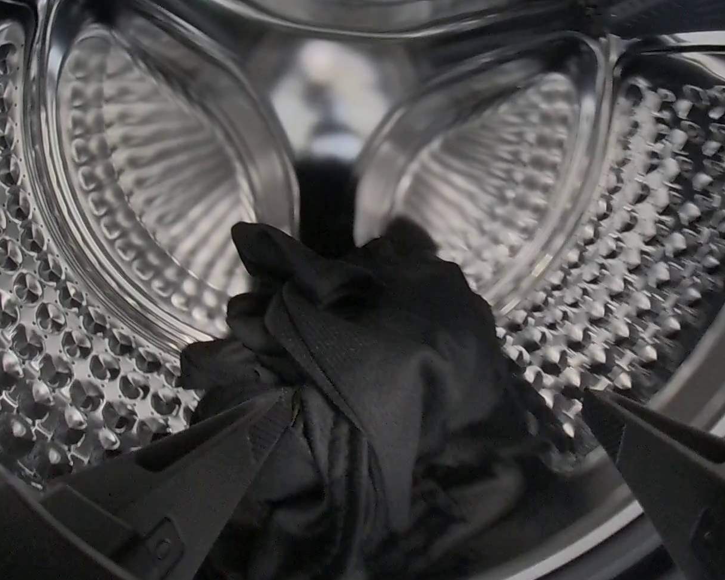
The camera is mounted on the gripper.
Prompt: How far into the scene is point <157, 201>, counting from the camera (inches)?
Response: Approx. 8.2in

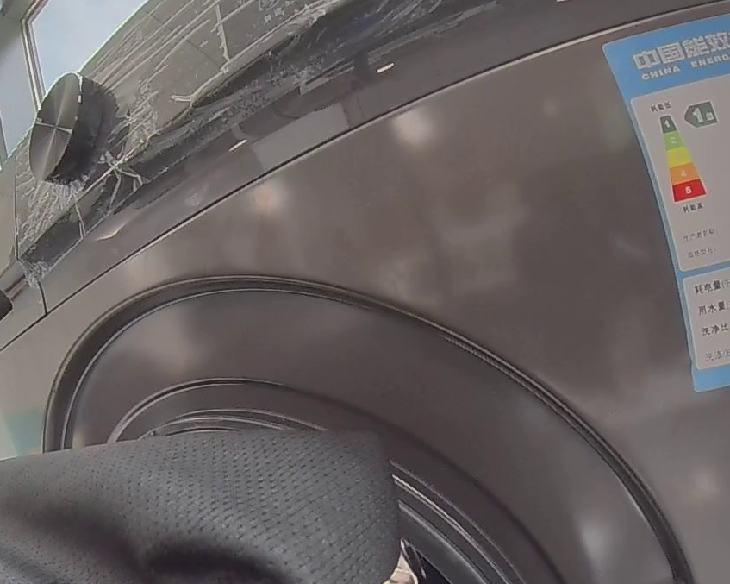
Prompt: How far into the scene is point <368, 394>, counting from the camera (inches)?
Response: Approx. 6.9in

